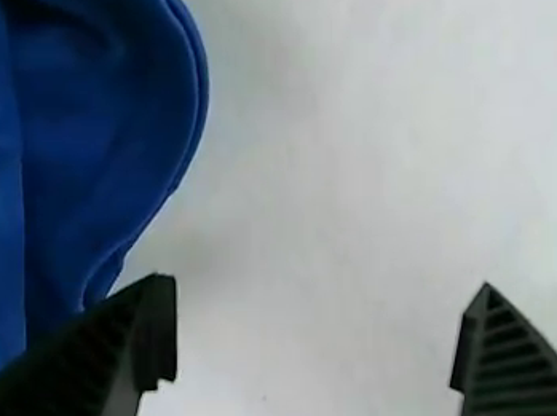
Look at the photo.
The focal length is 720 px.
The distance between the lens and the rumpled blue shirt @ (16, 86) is 6.6 inches.
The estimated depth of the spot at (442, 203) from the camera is 6.8 inches.
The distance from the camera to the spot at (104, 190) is 6.7 inches.
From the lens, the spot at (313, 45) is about 6.5 inches away.
